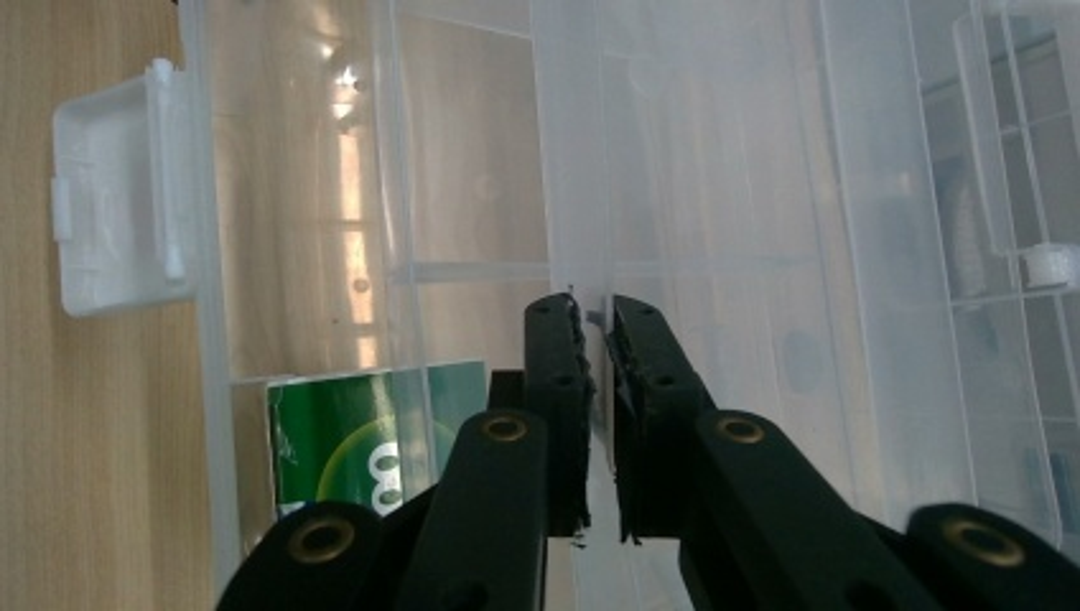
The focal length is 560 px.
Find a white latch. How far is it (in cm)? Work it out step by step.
Pixel: (120, 128)
Edge pixels: (114, 89), (133, 307)
Apparent span = sqrt((133 - 114)^2 + (307 - 89)^2) = 219 px
Real span ≈ 6.9 cm
Distance from the camera = focal length * real span / apparent span = 560 * 6.9 / 219 = 17.6 cm
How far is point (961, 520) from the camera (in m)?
0.057
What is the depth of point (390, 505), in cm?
18.3
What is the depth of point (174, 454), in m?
0.224
